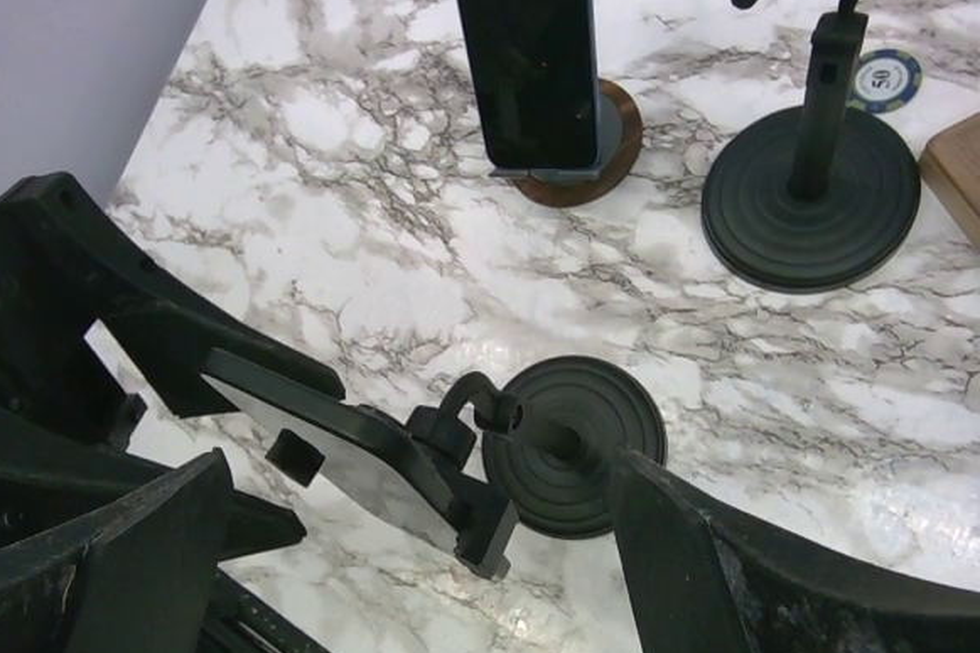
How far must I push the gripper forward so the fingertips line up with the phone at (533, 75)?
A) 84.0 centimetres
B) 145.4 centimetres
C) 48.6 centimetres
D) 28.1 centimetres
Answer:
D
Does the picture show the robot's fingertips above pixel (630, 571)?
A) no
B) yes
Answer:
B
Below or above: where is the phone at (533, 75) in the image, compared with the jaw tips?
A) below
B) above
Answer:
B
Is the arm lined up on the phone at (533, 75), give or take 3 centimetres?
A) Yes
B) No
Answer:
B
